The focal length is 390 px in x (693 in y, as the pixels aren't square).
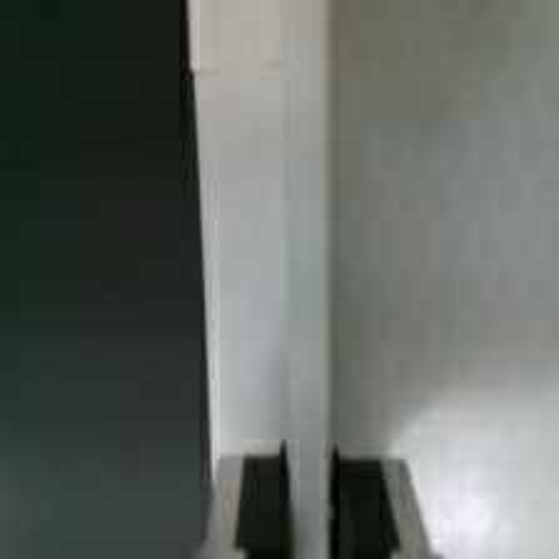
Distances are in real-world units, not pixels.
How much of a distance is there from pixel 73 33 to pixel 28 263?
5.0cm

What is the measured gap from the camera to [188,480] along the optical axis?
133mm

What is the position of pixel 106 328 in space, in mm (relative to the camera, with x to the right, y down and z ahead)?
(-60, 10, 134)

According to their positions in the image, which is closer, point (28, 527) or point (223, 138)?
point (223, 138)

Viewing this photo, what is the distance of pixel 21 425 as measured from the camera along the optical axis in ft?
0.494

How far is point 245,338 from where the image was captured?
0.294ft

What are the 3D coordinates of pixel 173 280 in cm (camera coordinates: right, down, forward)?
(-3.5, 0.1, 12.4)

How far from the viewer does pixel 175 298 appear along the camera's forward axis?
0.124m

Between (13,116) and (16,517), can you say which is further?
(16,517)

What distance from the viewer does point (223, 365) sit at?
0.299 ft

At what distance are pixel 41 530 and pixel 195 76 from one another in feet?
0.430

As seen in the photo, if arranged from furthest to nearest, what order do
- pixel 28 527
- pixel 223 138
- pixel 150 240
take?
pixel 28 527
pixel 150 240
pixel 223 138

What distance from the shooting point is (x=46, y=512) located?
153 millimetres

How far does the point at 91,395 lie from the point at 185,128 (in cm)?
6.6

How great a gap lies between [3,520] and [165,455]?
0.082m

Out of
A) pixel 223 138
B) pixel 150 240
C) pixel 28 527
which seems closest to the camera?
pixel 223 138

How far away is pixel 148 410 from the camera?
0.133 meters

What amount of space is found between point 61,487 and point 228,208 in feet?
0.354

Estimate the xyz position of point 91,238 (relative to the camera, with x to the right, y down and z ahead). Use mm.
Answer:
(-64, -7, 131)

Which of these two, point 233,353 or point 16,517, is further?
point 16,517

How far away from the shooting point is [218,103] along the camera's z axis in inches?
3.34

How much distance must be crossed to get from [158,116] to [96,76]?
2.2 cm

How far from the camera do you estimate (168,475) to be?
0.135 metres
